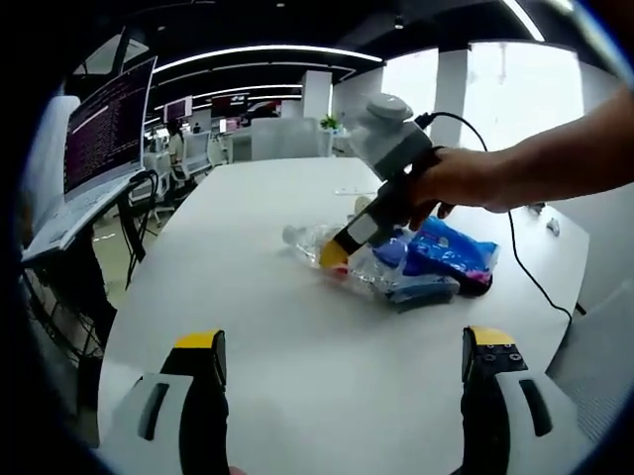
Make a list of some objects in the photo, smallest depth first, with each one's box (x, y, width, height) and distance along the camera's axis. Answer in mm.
white office chair: [251, 118, 76, 43], 1119 mm
white office chair: [171, 132, 41, 51], 2094 mm
green potted plant: [320, 115, 19, 16], 3243 mm

